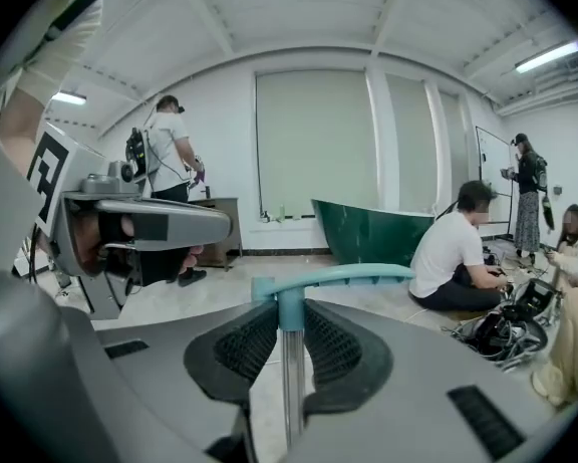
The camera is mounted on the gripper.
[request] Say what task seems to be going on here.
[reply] The gripper seems to be holding up a tool with a teal top and a clear stem.
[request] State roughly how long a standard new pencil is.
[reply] A standard new pencil is about 19 centimeters long.
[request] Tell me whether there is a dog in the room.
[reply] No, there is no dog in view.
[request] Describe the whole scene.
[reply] A dark gripper holds a teal-topped object with a clear stem in a bright, white-walled room with tall covered windows. A green bathtub stands near the windows, and a man in a white shirt sits on the floor beside cables and equipment. Other people are around the room, including one standing at the left and one standing at the far right.
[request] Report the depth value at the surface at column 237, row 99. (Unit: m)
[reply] 1.6 m.
